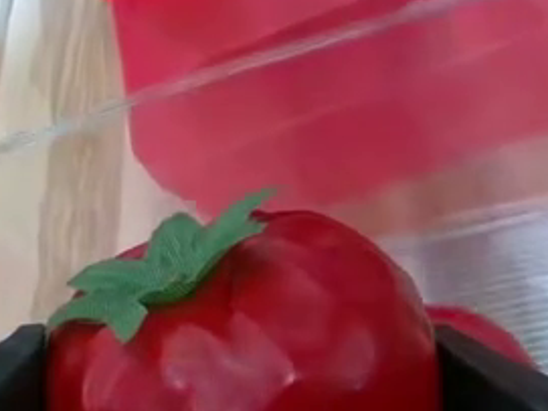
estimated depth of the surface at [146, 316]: 3.5 inches.
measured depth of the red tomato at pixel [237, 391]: 3.2 inches.
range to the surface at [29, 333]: 3.8 inches.
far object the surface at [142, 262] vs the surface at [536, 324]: The surface at [536, 324].
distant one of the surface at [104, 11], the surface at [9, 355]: The surface at [104, 11].
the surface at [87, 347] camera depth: 3.5 inches.
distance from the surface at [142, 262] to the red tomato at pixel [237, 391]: 1.0 inches.
